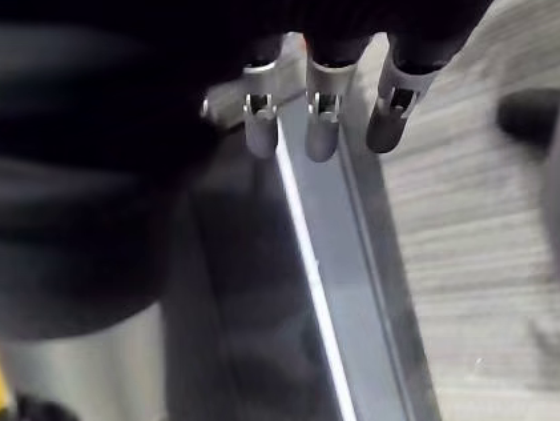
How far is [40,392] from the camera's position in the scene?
0.114 m

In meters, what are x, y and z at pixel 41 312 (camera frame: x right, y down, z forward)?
(-0.060, 0.025, 0.097)

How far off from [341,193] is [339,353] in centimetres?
24.5

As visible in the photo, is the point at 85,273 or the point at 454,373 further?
the point at 454,373

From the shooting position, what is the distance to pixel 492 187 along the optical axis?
56.8cm

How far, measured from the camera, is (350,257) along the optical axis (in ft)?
1.925

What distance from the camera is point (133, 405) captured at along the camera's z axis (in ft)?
0.423

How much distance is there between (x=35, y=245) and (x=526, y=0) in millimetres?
618

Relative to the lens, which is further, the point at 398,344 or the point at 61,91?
the point at 398,344

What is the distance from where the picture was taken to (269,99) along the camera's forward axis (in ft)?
0.538

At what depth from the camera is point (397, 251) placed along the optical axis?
0.638 meters

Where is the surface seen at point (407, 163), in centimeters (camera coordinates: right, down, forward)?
(19.0, -7.0, 61.0)

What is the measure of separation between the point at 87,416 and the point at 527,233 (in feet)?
1.939

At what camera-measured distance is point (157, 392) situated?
0.451 ft

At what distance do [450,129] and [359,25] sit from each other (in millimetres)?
552

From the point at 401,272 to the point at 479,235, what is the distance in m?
0.125

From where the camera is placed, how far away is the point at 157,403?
140mm

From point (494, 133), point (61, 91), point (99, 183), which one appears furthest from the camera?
point (494, 133)

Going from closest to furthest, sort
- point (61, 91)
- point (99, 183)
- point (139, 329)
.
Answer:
point (61, 91)
point (99, 183)
point (139, 329)

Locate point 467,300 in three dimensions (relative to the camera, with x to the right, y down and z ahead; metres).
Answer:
(0.279, 0.134, 0.606)

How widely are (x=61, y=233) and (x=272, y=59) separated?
0.089 meters

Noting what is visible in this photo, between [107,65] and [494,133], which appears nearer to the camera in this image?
[107,65]

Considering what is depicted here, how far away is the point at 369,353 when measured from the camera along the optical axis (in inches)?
23.27
